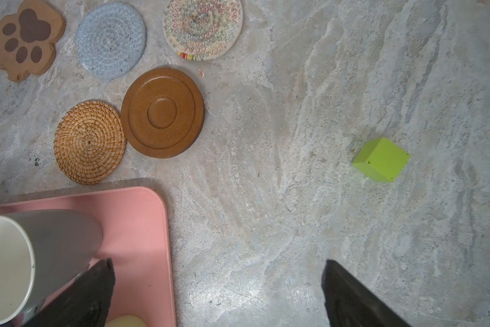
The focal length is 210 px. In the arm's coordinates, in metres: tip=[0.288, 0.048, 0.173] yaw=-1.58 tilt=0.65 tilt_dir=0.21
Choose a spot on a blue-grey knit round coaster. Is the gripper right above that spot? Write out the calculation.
Blue-grey knit round coaster: at (110, 37)
Spot straight below the gripper: (238, 217)
Gap right in the image ≈ -0.179 m
Gap up in the image ≈ 0.228 m
Image right, in the arm's axes = (cos(yaw), sin(yaw)) = (cos(-1.58), sin(-1.58)) = (-0.009, -1.000)
Image up, in the arm's axes = (-sin(yaw), cos(yaw)) = (1.000, -0.009)
Move = gap right × image right + gap up × image up = -0.179 × (-0.009, -1.000) + 0.228 × (1.000, -0.009) = (0.230, 0.177) m
New position = tip + move = (0.288, 0.048) + (0.230, 0.177) = (0.518, 0.225) m
Length of the move = √(0.230² + 0.177²) = 0.290 m
Lined up (within 0.02 m)? 0.290 ≥ 0.02, so no
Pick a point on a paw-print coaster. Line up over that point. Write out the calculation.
Paw-print coaster: at (29, 31)
Spot straight below the gripper: (238, 217)
Gap right in the image ≈ -0.318 m
Gap up in the image ≈ 0.255 m
Image right, in the arm's axes = (cos(yaw), sin(yaw)) = (cos(-1.58), sin(-1.58)) = (-0.009, -1.000)
Image up, in the arm's axes = (-sin(yaw), cos(yaw)) = (1.000, -0.009)
Move = gap right × image right + gap up × image up = -0.318 × (-0.009, -1.000) + 0.255 × (1.000, -0.009) = (0.258, 0.316) m
New position = tip + move = (0.288, 0.048) + (0.258, 0.316) = (0.546, 0.364) m
Length of the move = √(0.258² + 0.316²) = 0.408 m
Lined up already (within 0.02 m)? 0.408 ≥ 0.02, so no
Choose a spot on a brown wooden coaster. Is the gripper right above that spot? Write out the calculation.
Brown wooden coaster: at (163, 105)
Spot straight below the gripper: (238, 217)
Gap right in the image ≈ -0.094 m
Gap up in the image ≈ 0.129 m
Image right, in the arm's axes = (cos(yaw), sin(yaw)) = (cos(-1.58), sin(-1.58)) = (-0.009, -1.000)
Image up, in the arm's axes = (-sin(yaw), cos(yaw)) = (1.000, -0.009)
Move = gap right × image right + gap up × image up = -0.094 × (-0.009, -1.000) + 0.129 × (1.000, -0.009) = (0.130, 0.093) m
New position = tip + move = (0.288, 0.048) + (0.130, 0.093) = (0.418, 0.141) m
Length of the move = √(0.130² + 0.093²) = 0.160 m
Lined up (within 0.02 m)? 0.160 ≥ 0.02, so no
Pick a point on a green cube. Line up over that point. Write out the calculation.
Green cube: at (381, 158)
Spot straight below the gripper: (238, 217)
Gap right in the image ≈ 0.139 m
Gap up in the image ≈ 0.059 m
Image right, in the arm's axes = (cos(yaw), sin(yaw)) = (cos(-1.58), sin(-1.58)) = (-0.009, -1.000)
Image up, in the arm's axes = (-sin(yaw), cos(yaw)) = (1.000, -0.009)
Move = gap right × image right + gap up × image up = 0.139 × (-0.009, -1.000) + 0.059 × (1.000, -0.009) = (0.058, -0.140) m
New position = tip + move = (0.288, 0.048) + (0.058, -0.140) = (0.346, -0.092) m
Length of the move = √(0.058² + (-0.140)²) = 0.152 m
Lined up already (within 0.02 m)? 0.152 ≥ 0.02, so no
